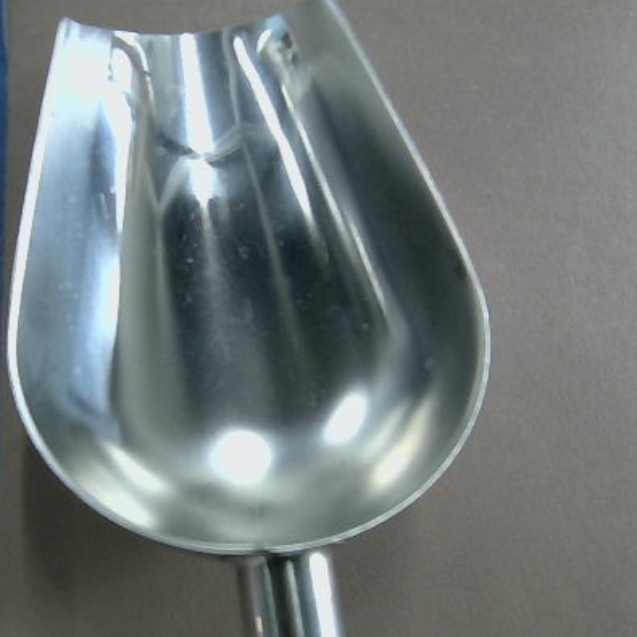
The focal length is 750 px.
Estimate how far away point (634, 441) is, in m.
0.195
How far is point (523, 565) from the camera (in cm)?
18.8
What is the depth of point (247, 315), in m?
0.189
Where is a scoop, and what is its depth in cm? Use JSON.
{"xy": [249, 316], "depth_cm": 18.9}
